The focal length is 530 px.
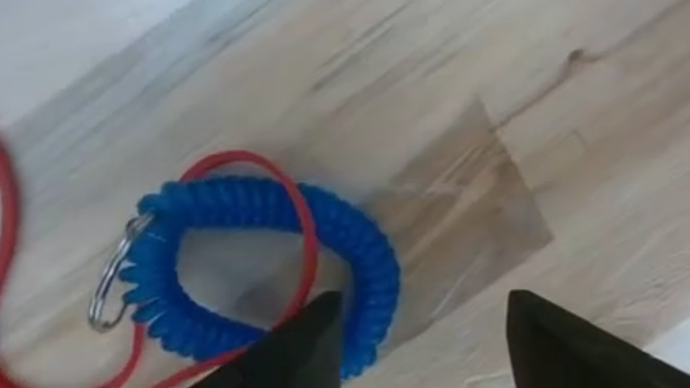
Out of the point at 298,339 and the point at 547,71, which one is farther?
the point at 547,71

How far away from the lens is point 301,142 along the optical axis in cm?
11.1

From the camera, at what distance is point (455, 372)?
0.424 ft

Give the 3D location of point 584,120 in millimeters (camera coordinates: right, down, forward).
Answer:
(54, -17, 118)

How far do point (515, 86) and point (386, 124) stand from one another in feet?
0.10

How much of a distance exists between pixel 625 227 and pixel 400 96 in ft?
0.22

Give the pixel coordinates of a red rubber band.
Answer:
(10,199)

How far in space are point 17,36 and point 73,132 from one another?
1.8 centimetres

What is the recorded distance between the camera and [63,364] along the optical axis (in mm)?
116

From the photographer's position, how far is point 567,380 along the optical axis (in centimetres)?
7.5

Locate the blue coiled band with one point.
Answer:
(377, 304)

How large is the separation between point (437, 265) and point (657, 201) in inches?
2.27

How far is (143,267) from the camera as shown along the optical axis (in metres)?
0.10

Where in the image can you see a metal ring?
(102,295)

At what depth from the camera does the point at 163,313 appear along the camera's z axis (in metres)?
0.10

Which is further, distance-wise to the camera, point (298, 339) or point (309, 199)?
point (309, 199)

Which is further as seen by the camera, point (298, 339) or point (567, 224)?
point (567, 224)

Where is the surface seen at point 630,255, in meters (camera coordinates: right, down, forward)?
(0.072, 0.015, 0.128)

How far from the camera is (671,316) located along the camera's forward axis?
0.440 feet

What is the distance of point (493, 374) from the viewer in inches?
5.16
